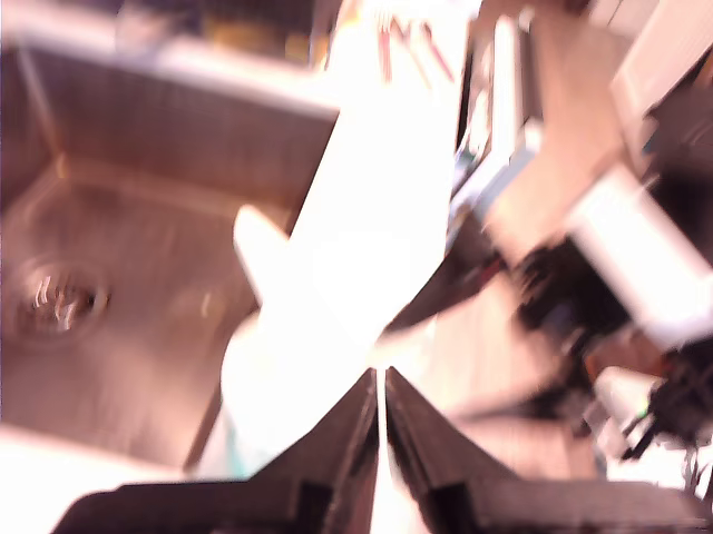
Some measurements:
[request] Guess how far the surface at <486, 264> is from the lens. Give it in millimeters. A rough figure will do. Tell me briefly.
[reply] About 287 millimeters.
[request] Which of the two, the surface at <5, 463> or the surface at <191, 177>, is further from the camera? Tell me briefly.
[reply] The surface at <191, 177> lies farther out.
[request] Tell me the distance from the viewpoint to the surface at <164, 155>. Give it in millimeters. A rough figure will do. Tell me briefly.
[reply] About 646 millimeters.
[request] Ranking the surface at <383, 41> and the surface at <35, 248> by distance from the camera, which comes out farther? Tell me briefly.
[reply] The surface at <383, 41> is the farther one.
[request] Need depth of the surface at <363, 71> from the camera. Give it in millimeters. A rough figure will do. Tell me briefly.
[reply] It's roughly 628 millimeters from the lens.
